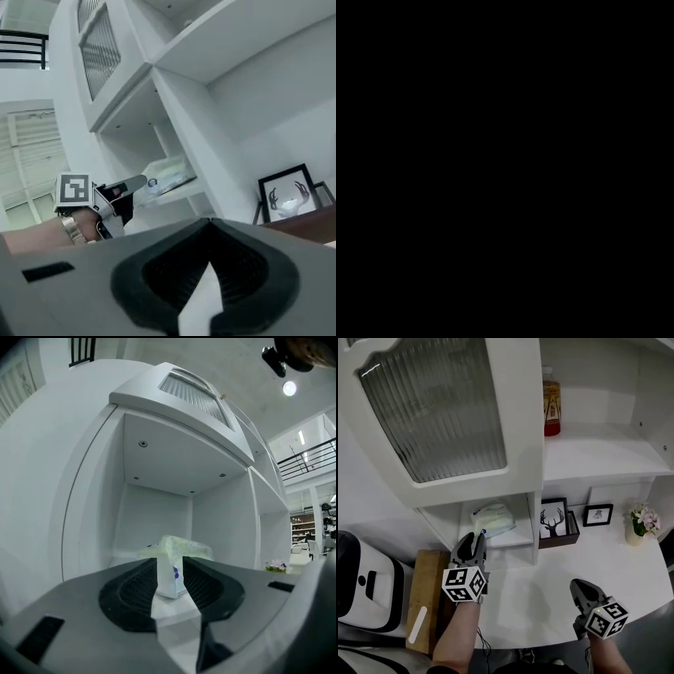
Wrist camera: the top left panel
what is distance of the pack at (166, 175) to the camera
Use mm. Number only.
385
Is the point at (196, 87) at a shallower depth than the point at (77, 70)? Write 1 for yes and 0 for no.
1
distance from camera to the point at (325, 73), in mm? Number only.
213
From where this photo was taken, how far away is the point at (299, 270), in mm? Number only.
39
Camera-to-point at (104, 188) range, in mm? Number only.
328
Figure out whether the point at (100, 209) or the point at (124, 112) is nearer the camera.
point at (100, 209)
